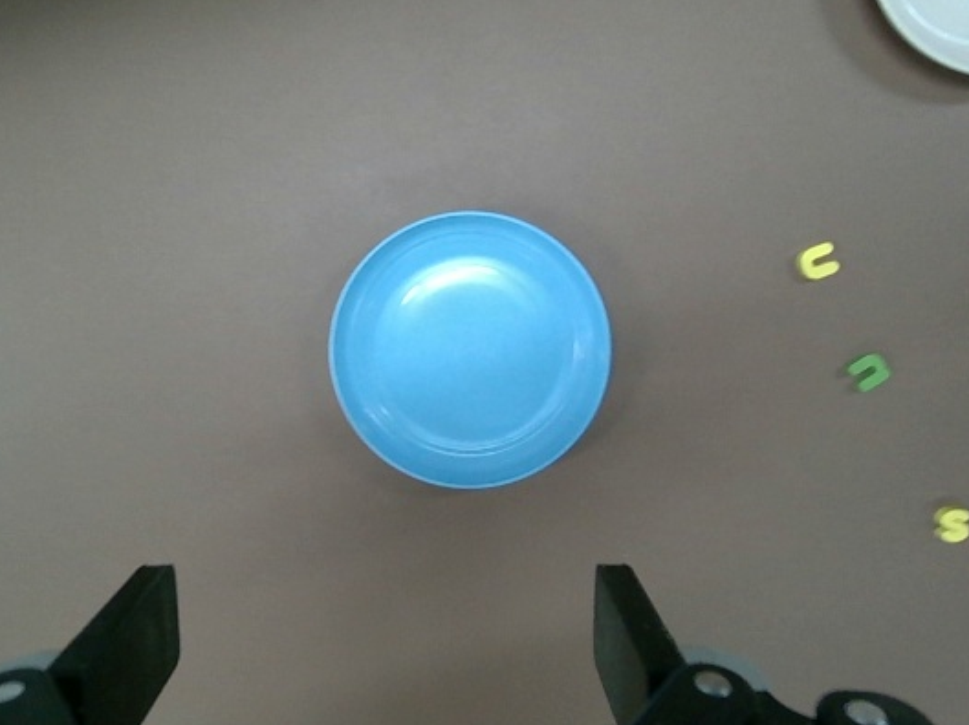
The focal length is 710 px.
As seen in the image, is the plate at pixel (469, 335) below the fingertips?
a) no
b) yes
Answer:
a)
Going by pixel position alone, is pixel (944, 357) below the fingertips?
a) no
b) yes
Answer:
a)
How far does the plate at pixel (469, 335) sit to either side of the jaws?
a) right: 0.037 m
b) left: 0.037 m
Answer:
a)
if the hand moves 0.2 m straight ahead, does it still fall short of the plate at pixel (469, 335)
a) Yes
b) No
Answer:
a)
